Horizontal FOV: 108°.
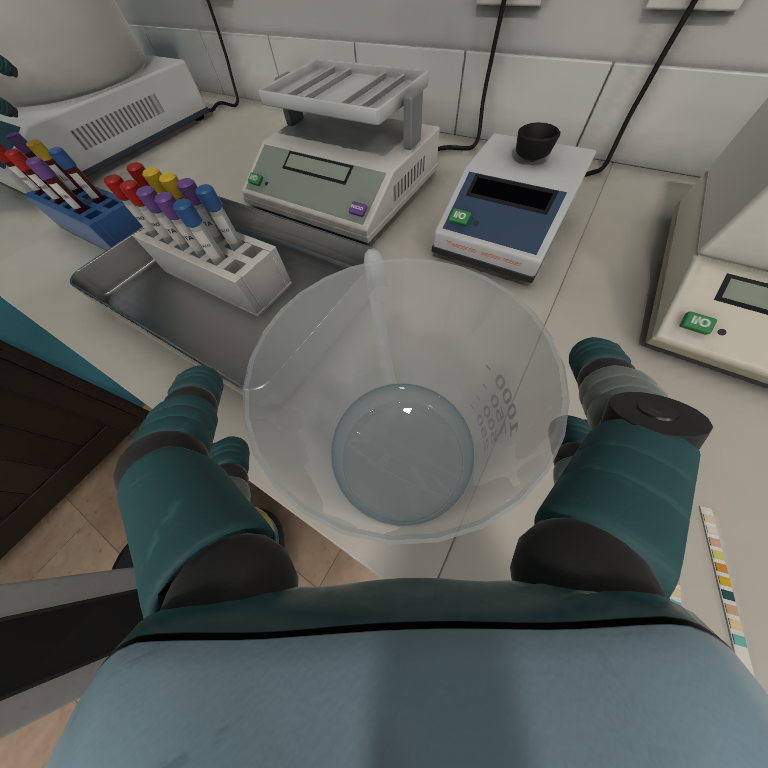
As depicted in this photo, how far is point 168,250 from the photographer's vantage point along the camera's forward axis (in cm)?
29.6

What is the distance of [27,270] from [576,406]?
70.6 cm

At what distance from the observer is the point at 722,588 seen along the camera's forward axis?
6.92 inches

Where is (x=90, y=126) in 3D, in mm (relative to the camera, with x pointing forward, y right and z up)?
(471, -503, 441)

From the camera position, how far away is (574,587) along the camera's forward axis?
0.04 m

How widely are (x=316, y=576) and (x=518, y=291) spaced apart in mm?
1070

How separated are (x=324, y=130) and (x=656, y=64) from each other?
0.41 m

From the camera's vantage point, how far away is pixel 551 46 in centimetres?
36.7

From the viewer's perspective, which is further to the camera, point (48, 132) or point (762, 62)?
point (48, 132)

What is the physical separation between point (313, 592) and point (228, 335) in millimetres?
319

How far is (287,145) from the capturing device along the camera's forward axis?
0.38 meters

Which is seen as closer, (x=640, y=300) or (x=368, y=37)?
(x=640, y=300)

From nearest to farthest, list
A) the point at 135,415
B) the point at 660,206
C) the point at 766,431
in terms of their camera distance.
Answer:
the point at 766,431 < the point at 660,206 < the point at 135,415

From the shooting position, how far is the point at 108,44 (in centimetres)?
46.0

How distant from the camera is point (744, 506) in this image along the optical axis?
0.647ft

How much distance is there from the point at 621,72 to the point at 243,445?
60.7cm

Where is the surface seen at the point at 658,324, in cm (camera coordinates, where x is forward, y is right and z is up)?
(25.1, 25.1, 5.4)

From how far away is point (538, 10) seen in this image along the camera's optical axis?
1.151ft

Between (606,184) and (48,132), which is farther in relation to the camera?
(48,132)

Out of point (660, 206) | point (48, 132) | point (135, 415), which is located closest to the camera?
point (660, 206)

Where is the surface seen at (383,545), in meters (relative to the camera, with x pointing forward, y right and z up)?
(0.200, 0.000, -0.118)

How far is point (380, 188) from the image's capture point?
336mm

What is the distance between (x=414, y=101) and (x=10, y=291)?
57.1cm
